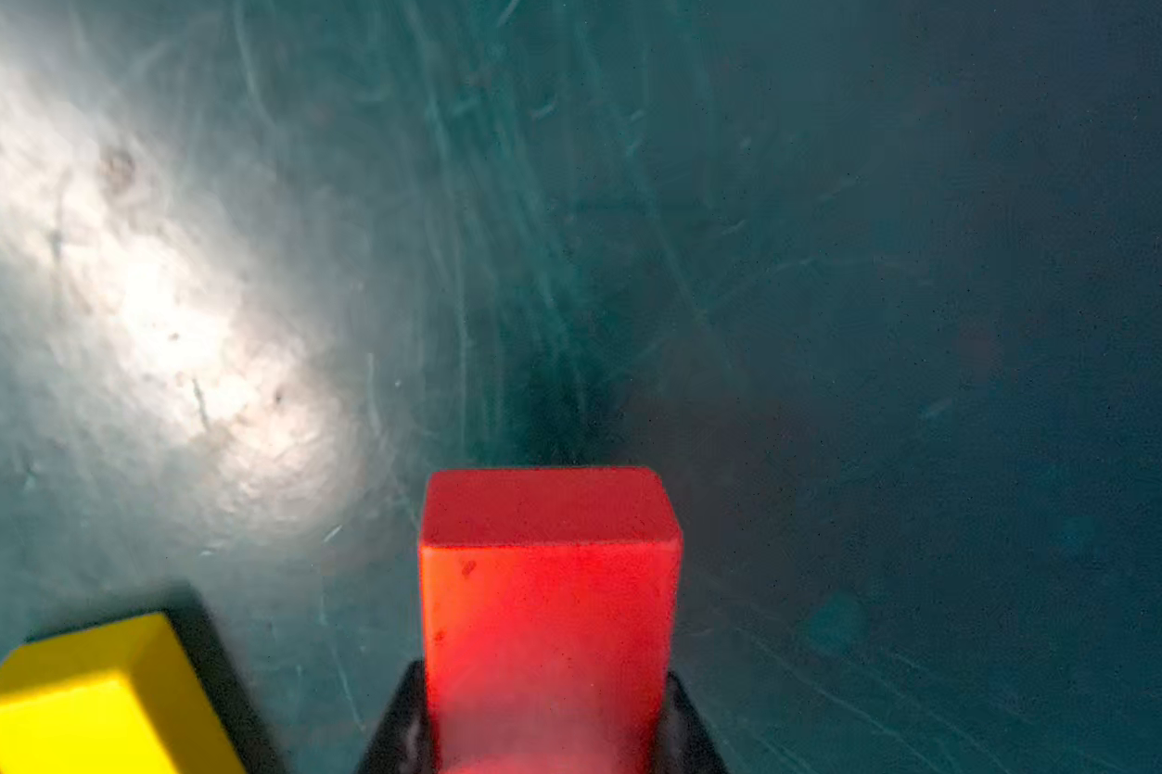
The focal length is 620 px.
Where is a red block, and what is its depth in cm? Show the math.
Pixel: (547, 550)
Endpoints: (427, 686), (664, 681)
Apparent size = √((664 − 427)² + (686 − 681)²) = 237 px
Physical size ≈ 2.9 cm
Distance from the camera = focal length × physical size ÷ apparent size = 620 × 2.9 ÷ 237 = 7.6 cm
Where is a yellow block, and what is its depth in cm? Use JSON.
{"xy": [96, 728], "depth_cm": 10.0}
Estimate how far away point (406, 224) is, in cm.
9.2
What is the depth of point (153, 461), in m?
0.10
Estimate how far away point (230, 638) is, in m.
0.11
